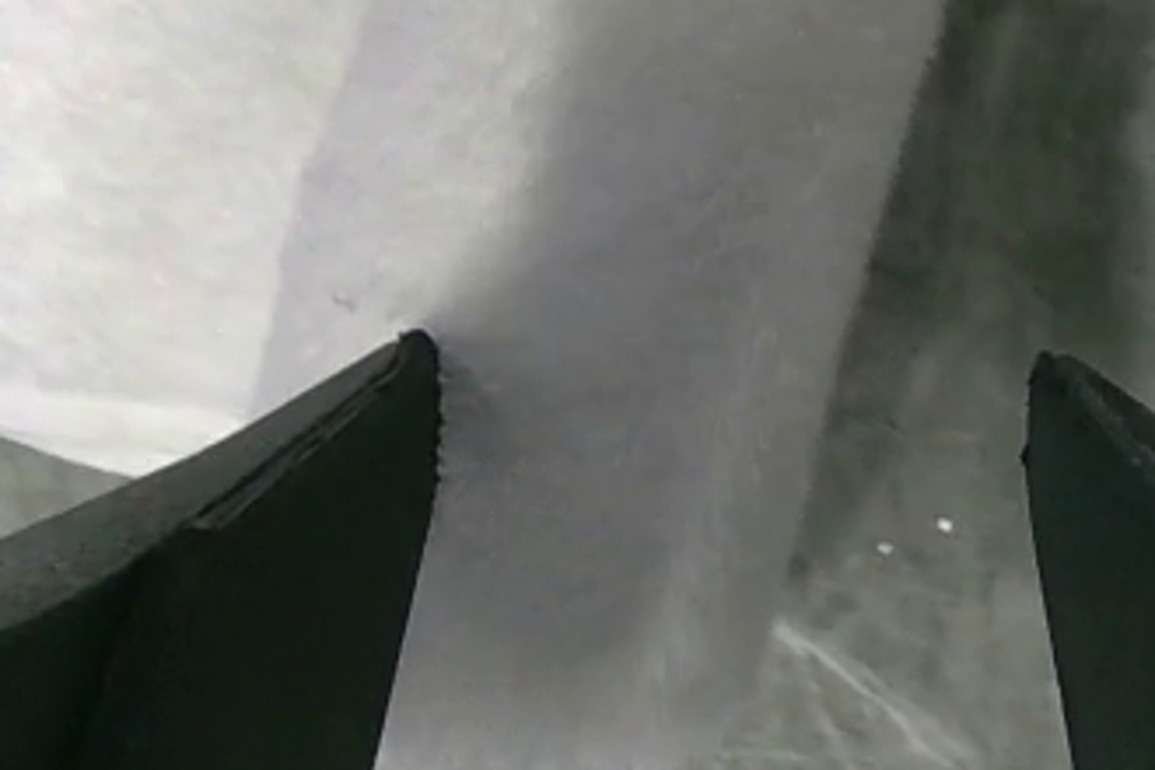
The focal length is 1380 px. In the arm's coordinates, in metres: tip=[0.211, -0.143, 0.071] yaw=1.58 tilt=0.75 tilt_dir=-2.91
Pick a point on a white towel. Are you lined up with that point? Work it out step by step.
White towel: at (586, 85)
Where the gripper would land, going straight down: (783, 324)
Gap right in the image: about -0.020 m
Gap up in the image: about 0.031 m
Image right, in the arm's axes = (cos(yaw), sin(yaw)) = (cos(1.58), sin(1.58)) = (-0.009, 1.000)
Image up, in the arm's axes = (-sin(yaw), cos(yaw)) = (-1.000, -0.009)
Move = gap right * image right + gap up * image up = -0.020 * (-0.009, 1.000) + 0.031 * (-1.000, -0.009) = (-0.031, -0.020) m
Goal = tip + move = (0.211, -0.143) + (-0.031, -0.020) = (0.180, -0.163) m
Length of the move = sqrt((-0.031)^2 + (-0.020)^2) = 0.037 m
Lined up (within 0.02 m)? 0.037 >= 0.02, so no
